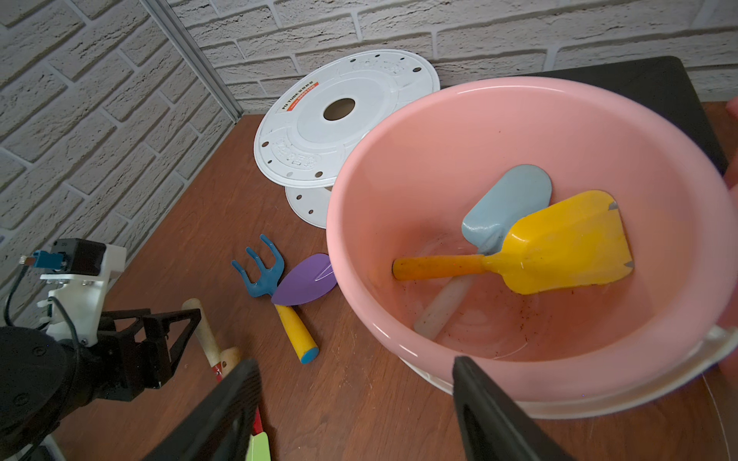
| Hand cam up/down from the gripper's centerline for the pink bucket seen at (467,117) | up |
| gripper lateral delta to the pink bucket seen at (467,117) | right by 9.9 centimetres |
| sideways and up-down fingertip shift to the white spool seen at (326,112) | left by 5.2 centimetres, up by 5.4 centimetres |
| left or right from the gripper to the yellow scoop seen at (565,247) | right |
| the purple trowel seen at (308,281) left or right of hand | left |
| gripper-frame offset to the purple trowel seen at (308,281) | left by 7.1 centimetres, down by 14.4 centimetres, forward by 23.7 centimetres |
